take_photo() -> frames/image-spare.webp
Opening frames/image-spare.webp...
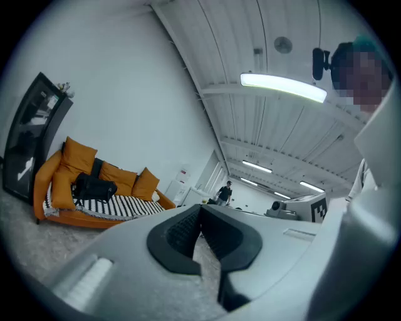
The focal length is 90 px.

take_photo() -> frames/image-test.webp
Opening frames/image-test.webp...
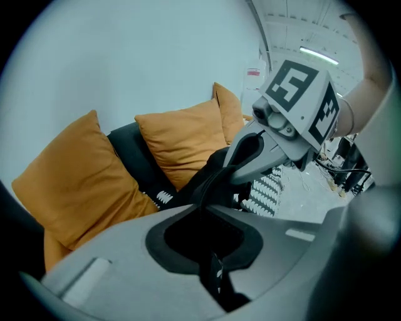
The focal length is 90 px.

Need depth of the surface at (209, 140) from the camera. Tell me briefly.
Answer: 1.6 feet.
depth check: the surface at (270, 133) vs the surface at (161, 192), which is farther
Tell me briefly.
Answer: The surface at (161, 192), by depth.
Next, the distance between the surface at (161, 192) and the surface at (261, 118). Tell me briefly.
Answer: Straight line: 1.5 feet.
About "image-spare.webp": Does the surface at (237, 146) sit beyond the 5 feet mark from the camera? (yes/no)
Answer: Yes
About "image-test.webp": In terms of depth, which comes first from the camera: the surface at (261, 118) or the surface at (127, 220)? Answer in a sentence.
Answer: The surface at (261, 118) is the nearer one.
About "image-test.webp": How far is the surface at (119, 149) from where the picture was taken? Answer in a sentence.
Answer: The camera is 1.0 feet from the surface at (119, 149).
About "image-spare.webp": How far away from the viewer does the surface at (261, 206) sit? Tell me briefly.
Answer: Around 13.8 feet.
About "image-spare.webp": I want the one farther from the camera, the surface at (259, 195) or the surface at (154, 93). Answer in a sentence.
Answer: The farther one is the surface at (259, 195).
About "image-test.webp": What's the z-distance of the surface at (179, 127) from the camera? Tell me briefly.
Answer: Approximately 1.2 feet.
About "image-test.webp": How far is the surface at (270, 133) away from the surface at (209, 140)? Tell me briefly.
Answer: Close to 1.3 feet.
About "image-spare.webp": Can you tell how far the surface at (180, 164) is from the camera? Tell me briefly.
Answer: 7.5 feet.
